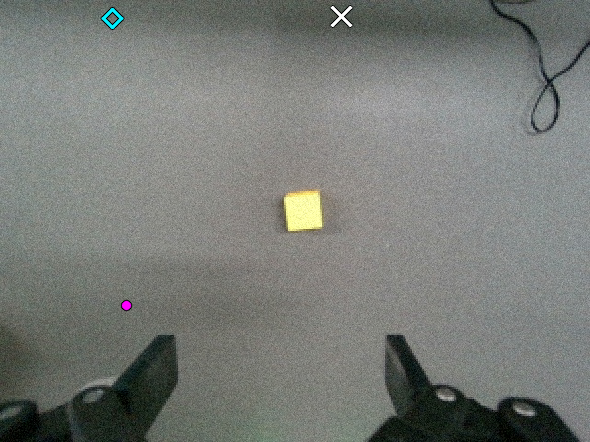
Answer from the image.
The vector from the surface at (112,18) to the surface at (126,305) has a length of 0.457 metres.
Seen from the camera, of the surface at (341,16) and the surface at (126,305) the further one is the surface at (126,305).
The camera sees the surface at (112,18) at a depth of 0.531 metres.
